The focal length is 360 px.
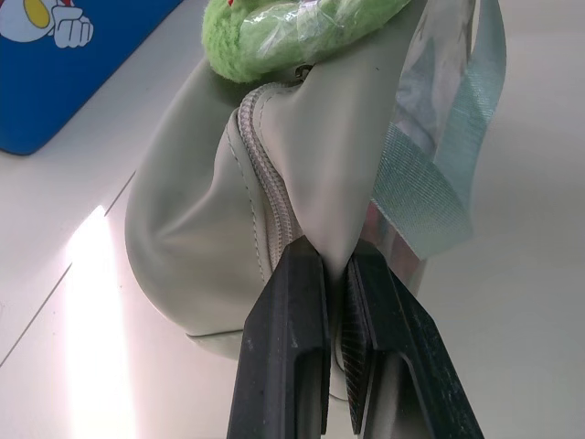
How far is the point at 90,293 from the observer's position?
0.847ft

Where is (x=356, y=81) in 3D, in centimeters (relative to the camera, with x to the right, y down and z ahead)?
(1.5, -3.2, 8.3)

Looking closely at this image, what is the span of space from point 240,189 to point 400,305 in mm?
49

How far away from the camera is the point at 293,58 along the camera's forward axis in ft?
0.289

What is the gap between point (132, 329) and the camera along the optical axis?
0.775ft

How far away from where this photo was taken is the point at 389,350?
61 mm

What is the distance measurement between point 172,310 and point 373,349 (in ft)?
0.248

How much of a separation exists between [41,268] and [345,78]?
0.296 m

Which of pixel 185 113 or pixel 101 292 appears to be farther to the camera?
pixel 101 292

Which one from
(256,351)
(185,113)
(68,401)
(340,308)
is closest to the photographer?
(256,351)

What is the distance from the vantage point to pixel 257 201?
0.313 feet

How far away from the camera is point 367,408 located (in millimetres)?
67

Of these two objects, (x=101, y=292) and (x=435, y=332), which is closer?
(x=435, y=332)

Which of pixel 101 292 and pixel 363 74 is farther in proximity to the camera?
pixel 101 292

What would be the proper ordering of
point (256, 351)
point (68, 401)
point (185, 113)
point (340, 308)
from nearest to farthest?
point (256, 351), point (340, 308), point (185, 113), point (68, 401)

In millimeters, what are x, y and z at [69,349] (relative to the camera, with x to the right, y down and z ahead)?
(-148, 86, 237)

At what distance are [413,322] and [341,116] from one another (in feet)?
0.154

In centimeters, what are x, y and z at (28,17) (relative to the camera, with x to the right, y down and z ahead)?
(-23.3, -18.0, 31.5)

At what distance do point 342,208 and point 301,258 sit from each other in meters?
0.014

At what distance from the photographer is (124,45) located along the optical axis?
1.319 ft

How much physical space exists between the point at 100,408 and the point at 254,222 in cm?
19.1

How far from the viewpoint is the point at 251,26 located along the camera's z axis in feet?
0.292

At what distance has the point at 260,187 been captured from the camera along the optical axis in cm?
9.5
